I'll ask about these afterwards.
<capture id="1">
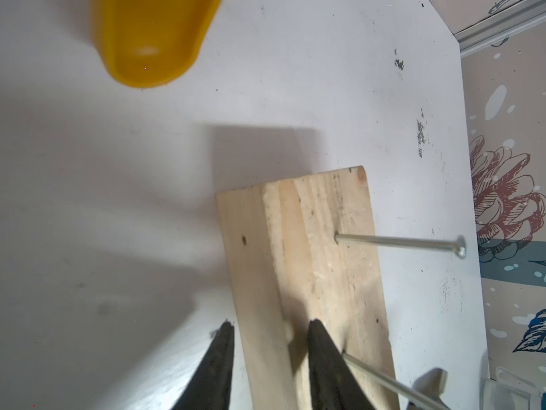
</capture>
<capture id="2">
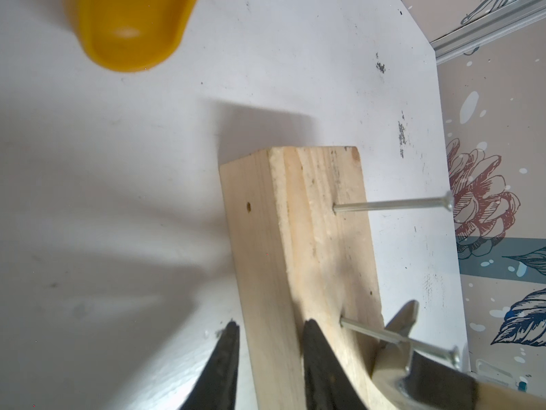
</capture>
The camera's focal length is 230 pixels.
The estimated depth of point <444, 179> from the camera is 48.4 cm.
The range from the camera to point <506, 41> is 49.0 cm.
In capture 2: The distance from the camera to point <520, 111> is 47.7 cm.
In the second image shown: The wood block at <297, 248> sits 9.6 cm from the camera.
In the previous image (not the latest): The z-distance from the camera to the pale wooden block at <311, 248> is 10.1 cm.
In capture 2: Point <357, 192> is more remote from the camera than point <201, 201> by 2.4 cm.
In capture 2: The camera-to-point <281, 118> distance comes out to 15.3 cm.
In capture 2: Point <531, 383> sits 49.1 cm from the camera.
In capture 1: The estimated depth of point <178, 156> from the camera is 10.5 cm.
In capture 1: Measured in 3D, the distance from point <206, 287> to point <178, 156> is 5.9 cm.
